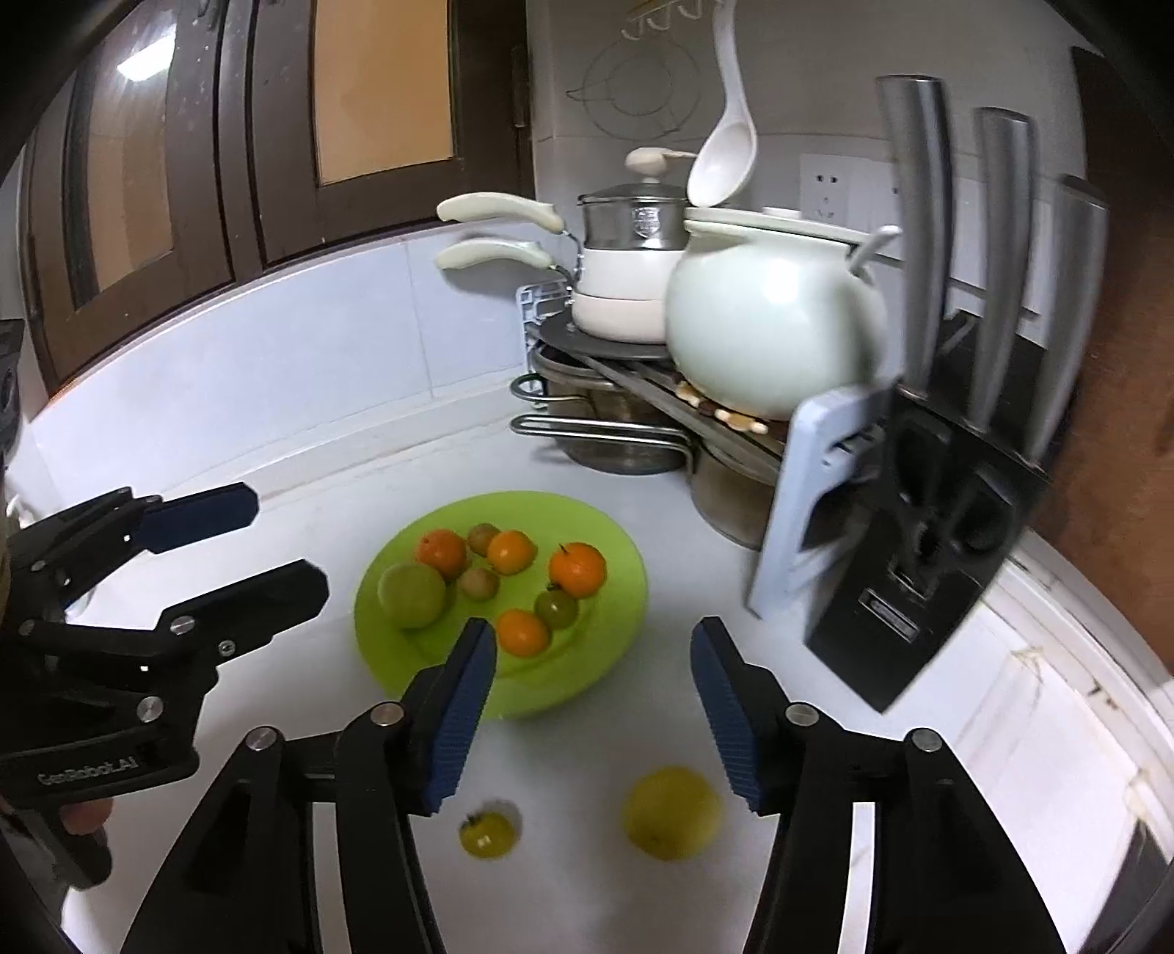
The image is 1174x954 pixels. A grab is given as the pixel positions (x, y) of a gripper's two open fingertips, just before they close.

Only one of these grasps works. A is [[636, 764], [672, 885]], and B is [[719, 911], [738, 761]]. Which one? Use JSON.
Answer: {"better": "A", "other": "slips"}

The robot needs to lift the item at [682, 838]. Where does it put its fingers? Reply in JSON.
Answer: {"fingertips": [[610, 793], [729, 845]]}

